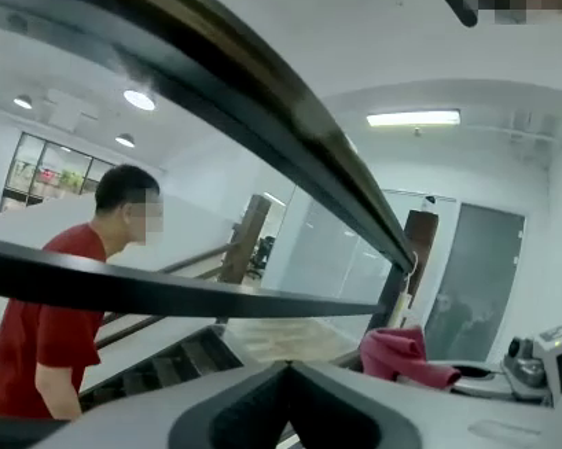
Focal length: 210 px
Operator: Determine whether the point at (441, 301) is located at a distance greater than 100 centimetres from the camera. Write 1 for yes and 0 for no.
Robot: 1
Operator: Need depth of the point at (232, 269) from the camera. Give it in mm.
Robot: 1597 millimetres
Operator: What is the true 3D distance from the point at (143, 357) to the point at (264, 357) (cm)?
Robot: 89.5 centimetres
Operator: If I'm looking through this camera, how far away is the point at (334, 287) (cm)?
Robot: 275.8 centimetres
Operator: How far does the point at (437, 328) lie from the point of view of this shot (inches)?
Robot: 69.1 inches
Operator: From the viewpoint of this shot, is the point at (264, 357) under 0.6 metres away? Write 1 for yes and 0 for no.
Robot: 0
